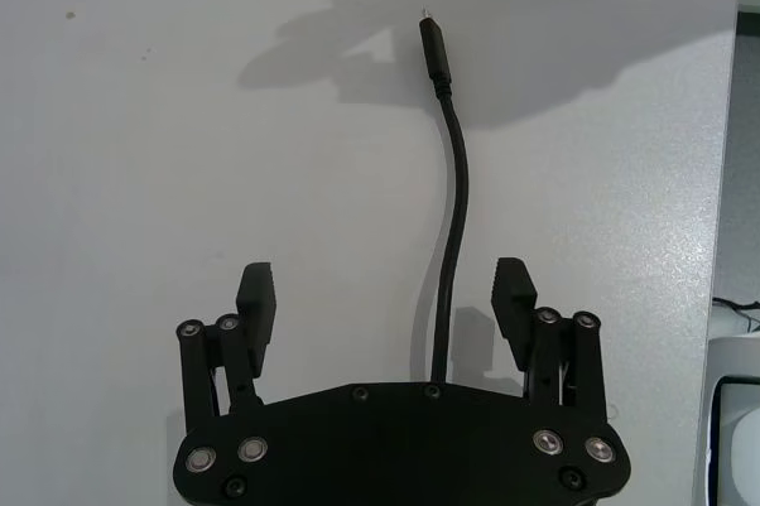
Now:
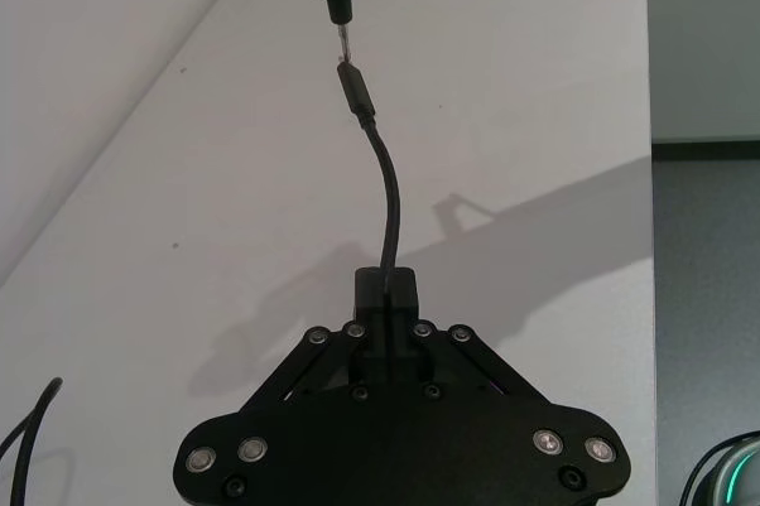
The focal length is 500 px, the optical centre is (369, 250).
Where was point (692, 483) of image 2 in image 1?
hidden
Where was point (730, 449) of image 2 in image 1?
hidden
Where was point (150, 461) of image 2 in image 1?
[42, 293]
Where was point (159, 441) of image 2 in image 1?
[54, 268]
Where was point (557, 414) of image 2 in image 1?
on the gripper
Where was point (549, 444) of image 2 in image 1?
on the gripper
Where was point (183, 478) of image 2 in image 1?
on the gripper
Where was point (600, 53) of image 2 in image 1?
out of view
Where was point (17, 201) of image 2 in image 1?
out of view
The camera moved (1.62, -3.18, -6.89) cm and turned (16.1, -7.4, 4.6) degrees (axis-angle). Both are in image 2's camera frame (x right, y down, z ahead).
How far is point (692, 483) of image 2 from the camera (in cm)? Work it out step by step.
In image 1: hidden, so can't triangulate
Estimated depth: about 82.5 cm
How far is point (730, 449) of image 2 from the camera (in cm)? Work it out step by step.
In image 1: hidden, so can't triangulate
Estimated depth: about 79.7 cm
